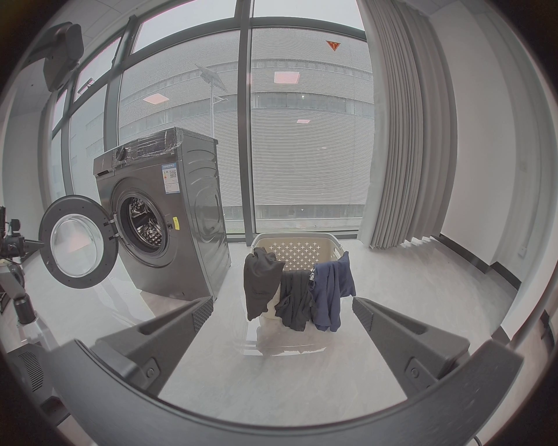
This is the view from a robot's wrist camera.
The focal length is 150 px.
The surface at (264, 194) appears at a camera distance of 129.9 centimeters.
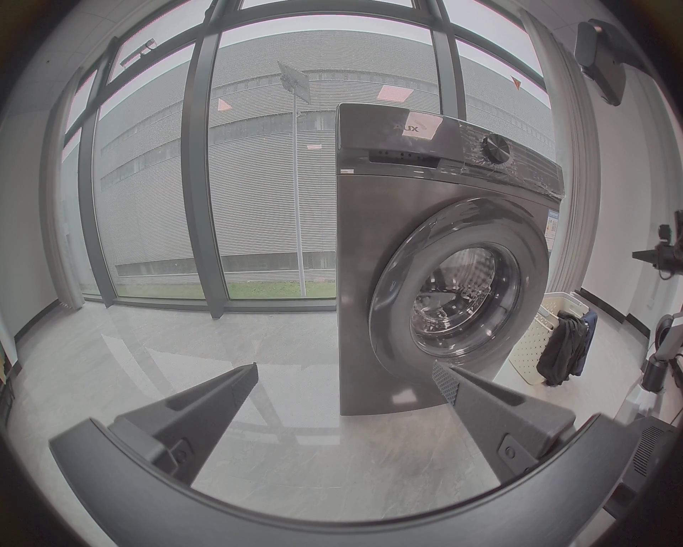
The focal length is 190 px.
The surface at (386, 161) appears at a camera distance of 26.1 centimeters.
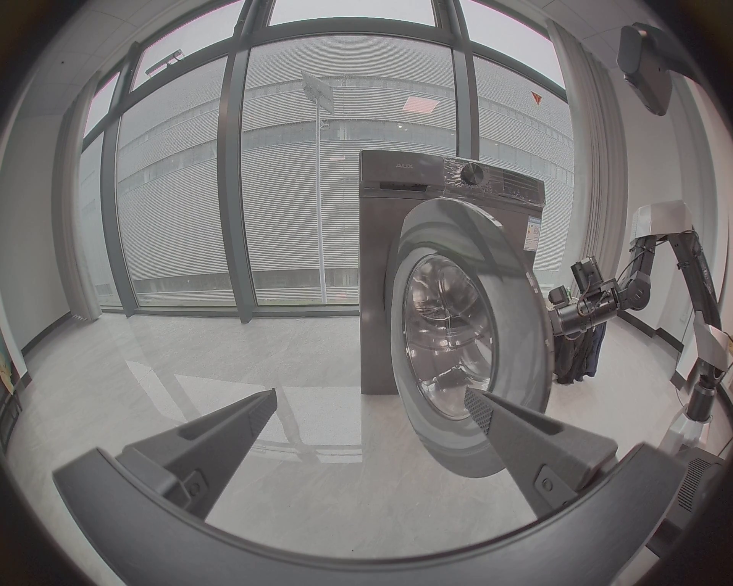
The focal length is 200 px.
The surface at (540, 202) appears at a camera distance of 45.4 centimeters.
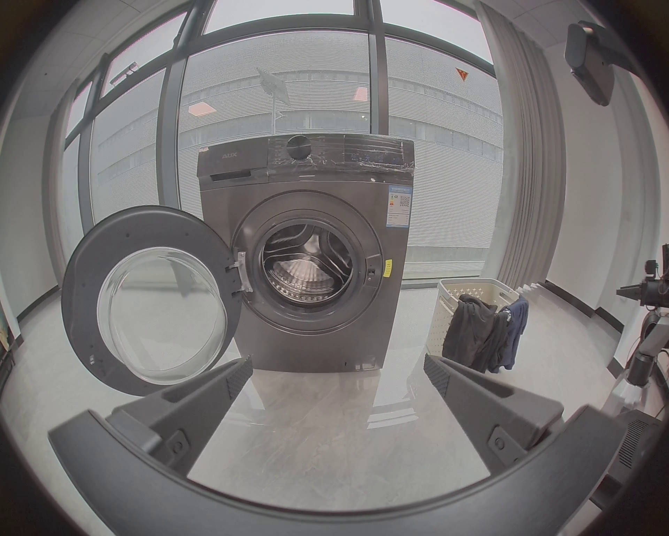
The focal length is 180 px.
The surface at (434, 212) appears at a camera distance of 123.9 centimeters.
